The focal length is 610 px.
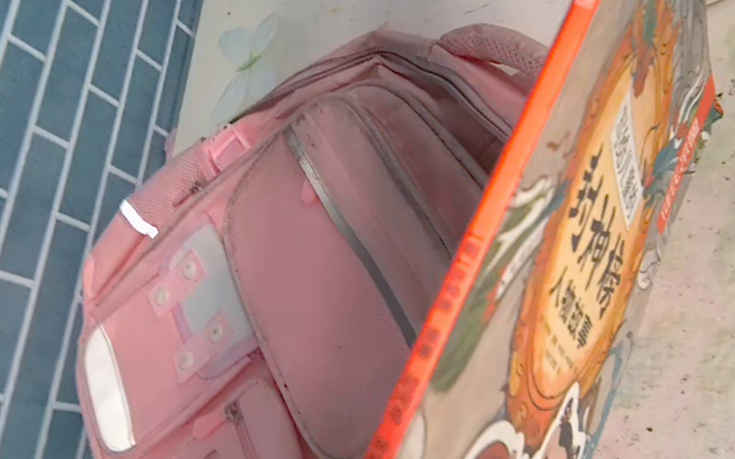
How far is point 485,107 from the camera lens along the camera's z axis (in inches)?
14.29

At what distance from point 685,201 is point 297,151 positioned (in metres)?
0.243

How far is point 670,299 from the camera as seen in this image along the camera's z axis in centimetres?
34.2

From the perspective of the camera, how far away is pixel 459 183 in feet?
1.166

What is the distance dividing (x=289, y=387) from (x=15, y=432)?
0.274m

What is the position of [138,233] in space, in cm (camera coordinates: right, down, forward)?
(-19.7, 0.4, 50.9)

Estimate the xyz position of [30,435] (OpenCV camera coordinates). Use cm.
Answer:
(-29.1, 16.4, 50.4)

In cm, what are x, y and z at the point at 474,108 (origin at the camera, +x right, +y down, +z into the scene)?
(6.2, -6.6, 36.5)

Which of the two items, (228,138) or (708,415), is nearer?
(708,415)

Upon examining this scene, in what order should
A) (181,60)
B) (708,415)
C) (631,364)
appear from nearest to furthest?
(708,415), (631,364), (181,60)

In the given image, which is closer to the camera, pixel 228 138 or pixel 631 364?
pixel 631 364

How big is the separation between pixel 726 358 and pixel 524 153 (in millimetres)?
293

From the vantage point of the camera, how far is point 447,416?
0.288 ft

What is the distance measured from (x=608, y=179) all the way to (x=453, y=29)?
36.8cm

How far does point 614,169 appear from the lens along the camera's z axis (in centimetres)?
13.5

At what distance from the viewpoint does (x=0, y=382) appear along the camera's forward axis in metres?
0.486

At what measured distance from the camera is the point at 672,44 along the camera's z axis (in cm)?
15.2

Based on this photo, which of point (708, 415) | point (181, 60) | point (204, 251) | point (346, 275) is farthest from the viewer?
point (181, 60)

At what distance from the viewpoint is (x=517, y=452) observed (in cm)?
12.4

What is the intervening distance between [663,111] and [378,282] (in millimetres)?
217

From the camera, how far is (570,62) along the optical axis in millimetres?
87

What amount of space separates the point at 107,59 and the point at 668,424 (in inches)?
21.98

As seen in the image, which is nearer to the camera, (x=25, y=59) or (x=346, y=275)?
(x=346, y=275)
